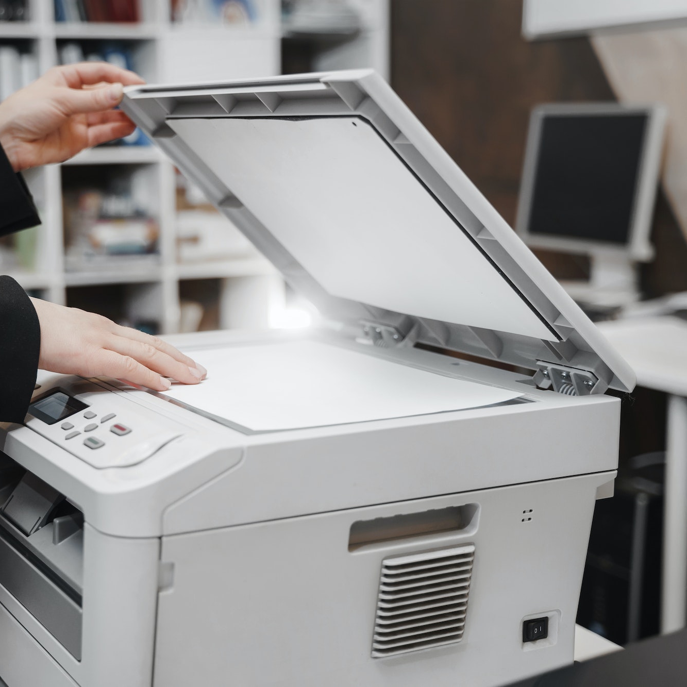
### The computer monitor — depth? Roughly is fine.
Somewhere near 103 inches.

### Tell me which of the open scanner lid located at (373, 222) and point (189, 28) sits nearer to the lens.
The open scanner lid located at (373, 222) is the nearer one.

### Find the distance between point (20, 134) and the camera. Roughly is fine.
It's about 52 inches away.

### Let me know the depth of point (251, 454). Roughly is fine.
Around 36 inches.

### How far is the computer monitor located at (592, 190) from the open scanner lid located at (373, 222)? Roughly is fine.
It comes to 67 inches.

### Depth of point (478, 552) from the viewer? Roughly is fine.
I'd estimate 40 inches.

